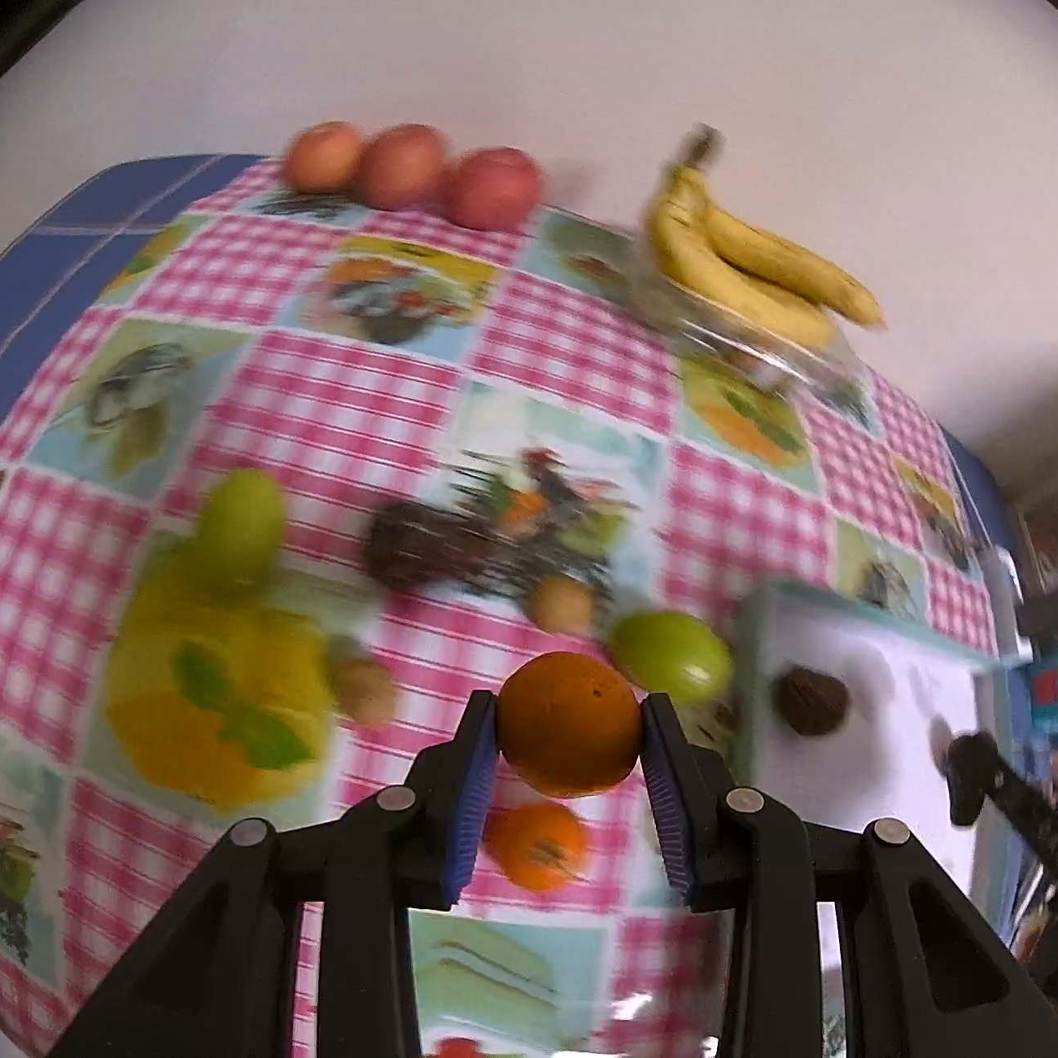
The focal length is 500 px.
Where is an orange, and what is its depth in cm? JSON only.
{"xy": [566, 714], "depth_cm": 10.3}
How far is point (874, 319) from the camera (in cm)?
30.7
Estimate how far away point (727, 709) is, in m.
0.234
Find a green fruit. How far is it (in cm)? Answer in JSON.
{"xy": [670, 652], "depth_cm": 20.1}
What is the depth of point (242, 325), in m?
0.222
